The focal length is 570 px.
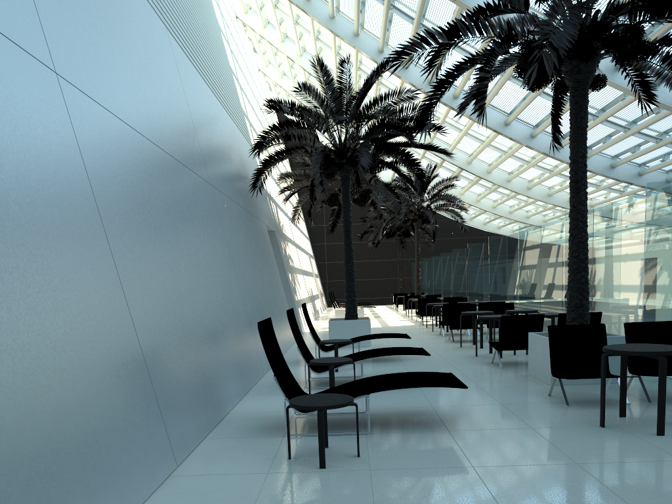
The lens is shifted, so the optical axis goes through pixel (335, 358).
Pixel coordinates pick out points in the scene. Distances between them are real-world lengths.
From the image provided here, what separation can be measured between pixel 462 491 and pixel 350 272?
33.8ft

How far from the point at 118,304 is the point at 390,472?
2.51 metres

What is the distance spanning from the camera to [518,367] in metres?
9.56

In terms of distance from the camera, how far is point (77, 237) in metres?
4.09

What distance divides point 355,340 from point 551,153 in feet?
40.6

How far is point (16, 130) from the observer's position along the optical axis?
3.63m

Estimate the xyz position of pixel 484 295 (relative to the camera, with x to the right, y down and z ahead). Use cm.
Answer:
(488, -206, 1880)

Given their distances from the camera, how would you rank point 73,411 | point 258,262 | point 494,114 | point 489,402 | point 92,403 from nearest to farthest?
1. point 73,411
2. point 92,403
3. point 489,402
4. point 258,262
5. point 494,114

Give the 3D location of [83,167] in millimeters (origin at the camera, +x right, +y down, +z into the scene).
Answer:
(-1993, -1503, 4507)

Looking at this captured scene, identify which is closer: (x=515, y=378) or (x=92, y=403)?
(x=92, y=403)

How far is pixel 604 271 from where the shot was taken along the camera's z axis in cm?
991

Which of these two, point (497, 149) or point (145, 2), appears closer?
point (145, 2)

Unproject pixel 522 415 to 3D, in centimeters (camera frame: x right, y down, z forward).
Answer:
(202, 62, 622)

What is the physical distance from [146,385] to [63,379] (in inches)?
48.2

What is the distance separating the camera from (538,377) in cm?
833

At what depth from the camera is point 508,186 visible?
82.3ft

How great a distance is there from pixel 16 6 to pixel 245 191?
30.4 ft

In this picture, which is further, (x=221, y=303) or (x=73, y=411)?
(x=221, y=303)

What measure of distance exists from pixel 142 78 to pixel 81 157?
3.01m

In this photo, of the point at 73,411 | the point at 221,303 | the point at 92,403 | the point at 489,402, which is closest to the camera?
the point at 73,411

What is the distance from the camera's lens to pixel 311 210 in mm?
20629

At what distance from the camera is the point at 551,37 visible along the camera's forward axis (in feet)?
20.7

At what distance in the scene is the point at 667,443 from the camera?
196 inches
